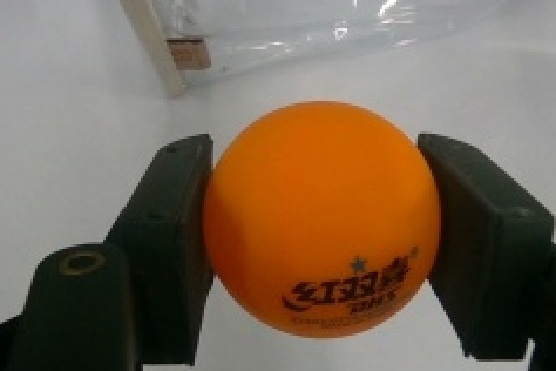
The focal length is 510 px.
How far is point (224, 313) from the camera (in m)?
0.282
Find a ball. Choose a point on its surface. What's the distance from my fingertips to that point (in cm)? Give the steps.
Where the fingertips would meet: pixel (318, 217), depth ~ 11.2 cm
Ball: pixel (322, 217), depth ~ 8.2 cm
Forward = object depth - fingertip depth = 8.2 - 11.2 = -3.0 cm
Right of the fingertips ~ -0.2 cm
Down from the fingertips ~ -0.2 cm
Straight-line distance = sqrt(forward**2 + right**2 + down**2) = sqrt((-3.0)**2 + (-0.2)**2 + (-0.2)**2) = 3.0 cm
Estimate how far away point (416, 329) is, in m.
0.271
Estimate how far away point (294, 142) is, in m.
0.090
